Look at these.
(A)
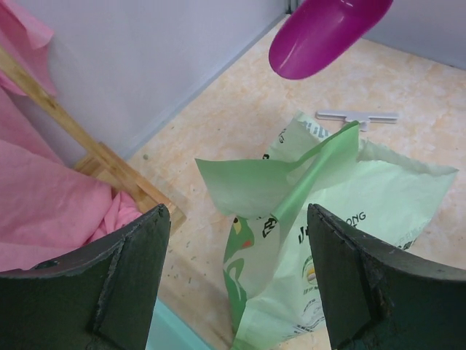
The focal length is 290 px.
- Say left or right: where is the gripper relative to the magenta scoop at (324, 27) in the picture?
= left
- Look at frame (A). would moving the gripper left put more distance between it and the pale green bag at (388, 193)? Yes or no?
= Yes
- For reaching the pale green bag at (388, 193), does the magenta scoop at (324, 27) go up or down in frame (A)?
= down
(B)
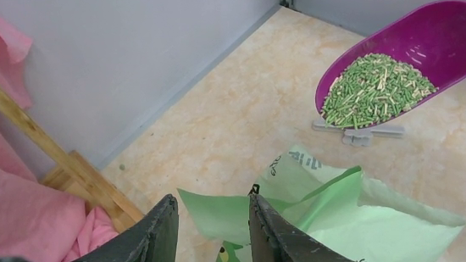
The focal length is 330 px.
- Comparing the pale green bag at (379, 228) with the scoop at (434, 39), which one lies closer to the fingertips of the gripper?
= pale green bag
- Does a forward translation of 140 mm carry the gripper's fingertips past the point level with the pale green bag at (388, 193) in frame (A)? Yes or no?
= Yes
